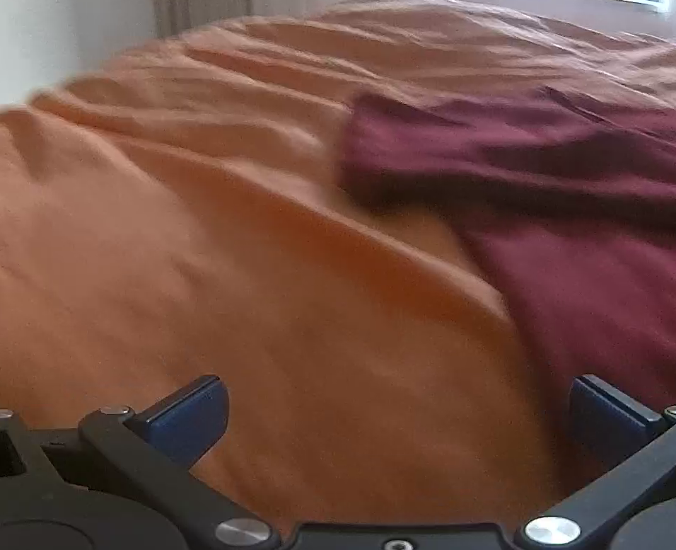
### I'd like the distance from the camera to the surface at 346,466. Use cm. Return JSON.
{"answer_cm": 15.7}

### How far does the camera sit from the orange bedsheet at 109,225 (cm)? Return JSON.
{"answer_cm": 25.8}

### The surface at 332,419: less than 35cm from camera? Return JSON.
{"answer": true}

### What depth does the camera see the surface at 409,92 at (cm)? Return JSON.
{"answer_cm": 49.5}

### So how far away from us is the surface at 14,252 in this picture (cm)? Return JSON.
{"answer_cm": 23.1}

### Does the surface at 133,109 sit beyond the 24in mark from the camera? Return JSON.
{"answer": false}

